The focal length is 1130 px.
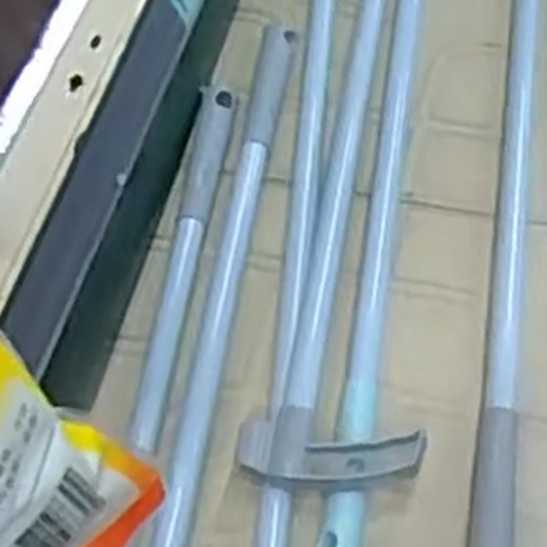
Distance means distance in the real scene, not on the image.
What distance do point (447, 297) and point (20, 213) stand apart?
0.884ft

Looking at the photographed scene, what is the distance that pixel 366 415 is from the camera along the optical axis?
0.634 m

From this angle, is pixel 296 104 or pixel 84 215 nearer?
pixel 84 215

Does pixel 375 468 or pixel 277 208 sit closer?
pixel 375 468

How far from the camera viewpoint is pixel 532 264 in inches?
27.31

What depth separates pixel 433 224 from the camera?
724 mm

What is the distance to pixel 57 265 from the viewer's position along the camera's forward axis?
0.578 meters

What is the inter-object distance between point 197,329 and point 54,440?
1.277ft

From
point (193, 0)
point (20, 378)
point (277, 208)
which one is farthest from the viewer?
point (277, 208)

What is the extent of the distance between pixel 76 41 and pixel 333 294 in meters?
0.215

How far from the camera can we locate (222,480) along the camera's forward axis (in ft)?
2.152

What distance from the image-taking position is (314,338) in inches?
26.35

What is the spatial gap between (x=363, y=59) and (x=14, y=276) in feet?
1.112

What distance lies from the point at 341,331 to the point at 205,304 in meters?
0.092

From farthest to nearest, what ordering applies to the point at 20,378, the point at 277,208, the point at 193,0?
the point at 277,208 > the point at 193,0 > the point at 20,378

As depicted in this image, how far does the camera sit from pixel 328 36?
2.653 ft

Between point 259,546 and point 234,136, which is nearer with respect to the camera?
point 259,546

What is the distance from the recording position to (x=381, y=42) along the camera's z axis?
798 millimetres

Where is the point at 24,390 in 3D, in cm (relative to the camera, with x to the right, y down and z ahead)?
(-6.4, 3.0, 30.3)

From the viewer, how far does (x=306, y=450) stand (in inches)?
24.25

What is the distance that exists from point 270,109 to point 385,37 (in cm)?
10.2

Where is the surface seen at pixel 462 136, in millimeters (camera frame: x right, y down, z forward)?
(127, -92, 754)

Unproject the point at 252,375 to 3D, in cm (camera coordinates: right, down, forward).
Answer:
(-1.2, 6.1, 68.9)
